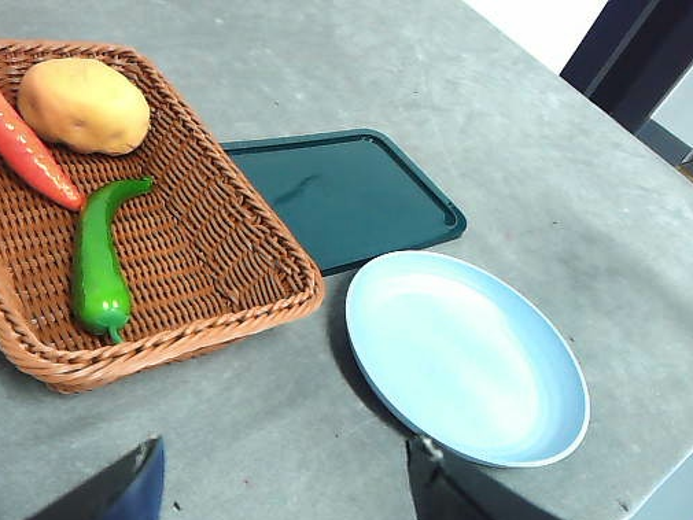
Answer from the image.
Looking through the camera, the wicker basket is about 12.0 in away.
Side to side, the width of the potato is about 2.6 in.
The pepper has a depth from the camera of 14.5 in.
